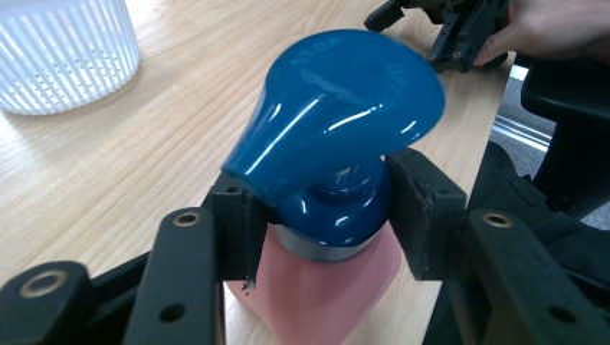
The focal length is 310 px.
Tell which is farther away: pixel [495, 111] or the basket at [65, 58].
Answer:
Pixel [495, 111].
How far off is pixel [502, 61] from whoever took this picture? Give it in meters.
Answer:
0.332m.
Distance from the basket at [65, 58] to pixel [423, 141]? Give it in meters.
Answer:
0.291m.
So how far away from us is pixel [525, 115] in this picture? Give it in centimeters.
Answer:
116.7cm.
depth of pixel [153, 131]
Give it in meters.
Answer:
0.259m.
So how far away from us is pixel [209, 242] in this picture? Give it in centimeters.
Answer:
6.6cm.
